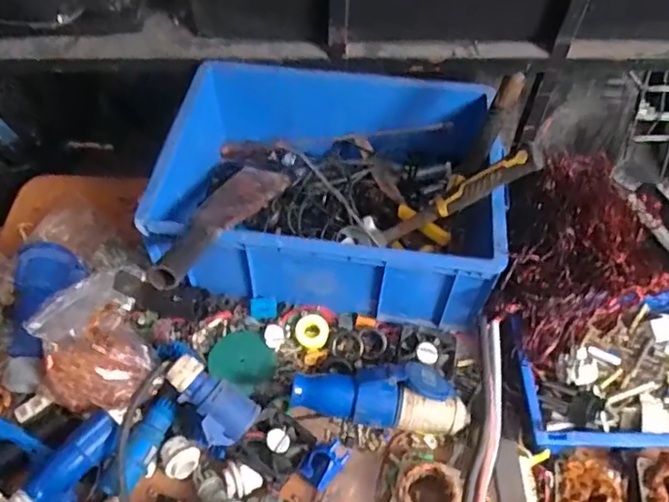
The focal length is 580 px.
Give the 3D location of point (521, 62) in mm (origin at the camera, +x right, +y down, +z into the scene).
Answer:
(325, -327, 1007)

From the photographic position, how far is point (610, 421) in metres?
0.719

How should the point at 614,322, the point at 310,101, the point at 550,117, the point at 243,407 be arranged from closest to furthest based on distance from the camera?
the point at 243,407 → the point at 614,322 → the point at 310,101 → the point at 550,117

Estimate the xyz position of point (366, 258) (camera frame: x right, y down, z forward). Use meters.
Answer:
(0.041, 0.009, 0.739)

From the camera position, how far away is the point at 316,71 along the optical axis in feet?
3.293

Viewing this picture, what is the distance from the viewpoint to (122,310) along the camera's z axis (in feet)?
2.873

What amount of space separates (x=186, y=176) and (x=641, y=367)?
27.06 inches

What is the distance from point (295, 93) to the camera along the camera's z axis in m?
1.039

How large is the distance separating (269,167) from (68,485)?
21.29 inches

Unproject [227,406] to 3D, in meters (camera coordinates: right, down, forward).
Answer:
(-0.129, 0.188, 0.697)

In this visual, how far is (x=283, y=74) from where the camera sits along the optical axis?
100.9cm

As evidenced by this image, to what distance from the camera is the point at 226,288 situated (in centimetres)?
85.9

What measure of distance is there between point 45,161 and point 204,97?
1162 mm

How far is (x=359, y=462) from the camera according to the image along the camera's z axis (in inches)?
30.22

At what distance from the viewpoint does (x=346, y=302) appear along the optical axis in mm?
871

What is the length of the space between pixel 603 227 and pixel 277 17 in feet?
1.922

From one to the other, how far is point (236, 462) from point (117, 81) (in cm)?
155.5

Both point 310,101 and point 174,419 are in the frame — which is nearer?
point 174,419

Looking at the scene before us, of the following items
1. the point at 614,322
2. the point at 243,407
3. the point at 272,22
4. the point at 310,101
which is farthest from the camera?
the point at 310,101

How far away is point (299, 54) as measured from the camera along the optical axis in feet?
3.153

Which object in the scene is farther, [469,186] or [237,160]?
[237,160]

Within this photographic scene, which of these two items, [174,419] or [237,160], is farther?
[237,160]

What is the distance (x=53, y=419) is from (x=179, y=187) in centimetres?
35.9
